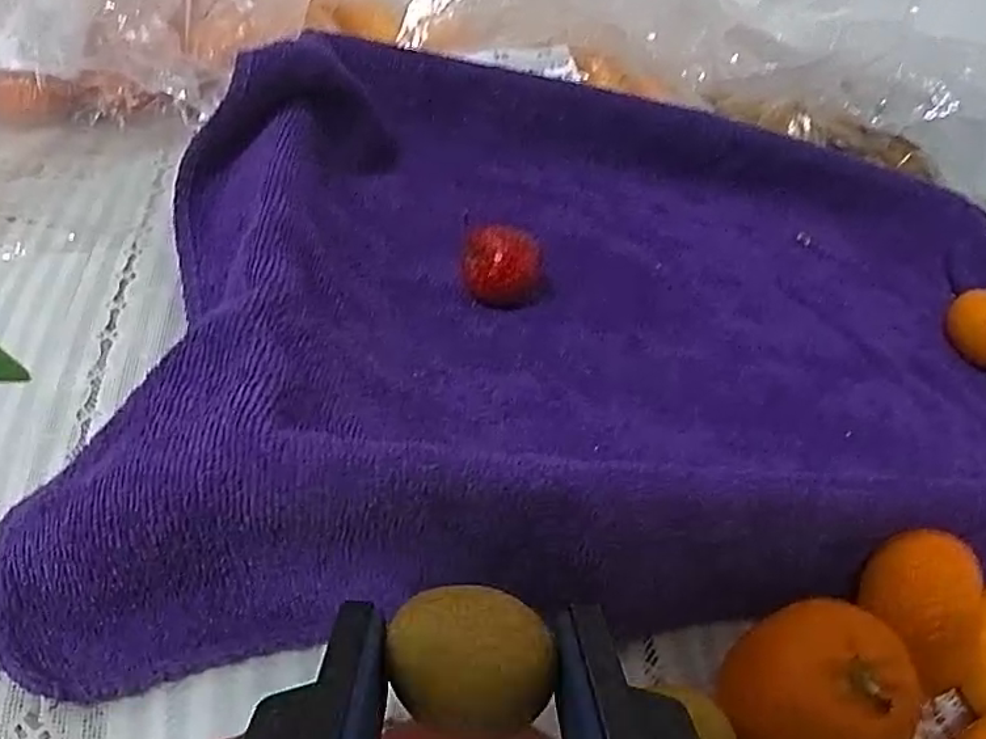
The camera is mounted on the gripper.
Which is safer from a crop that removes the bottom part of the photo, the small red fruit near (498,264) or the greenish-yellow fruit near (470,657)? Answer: The small red fruit.
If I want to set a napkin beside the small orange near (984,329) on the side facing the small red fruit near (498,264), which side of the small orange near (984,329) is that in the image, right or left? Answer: Left.
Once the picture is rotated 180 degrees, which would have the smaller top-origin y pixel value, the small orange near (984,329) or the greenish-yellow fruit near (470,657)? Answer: The greenish-yellow fruit.
